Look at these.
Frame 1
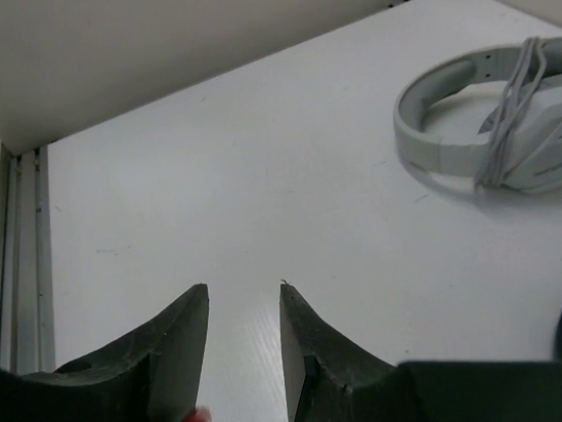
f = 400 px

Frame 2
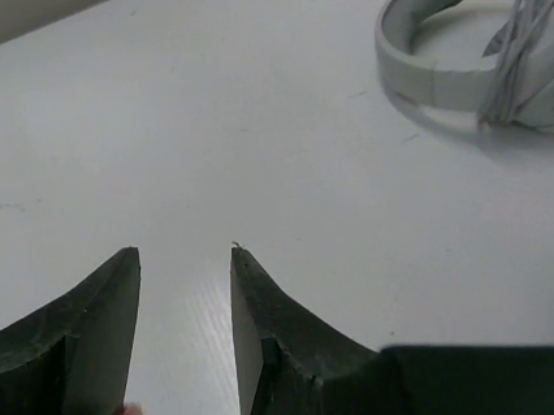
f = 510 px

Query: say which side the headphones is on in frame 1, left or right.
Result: right
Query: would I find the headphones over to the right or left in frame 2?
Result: right
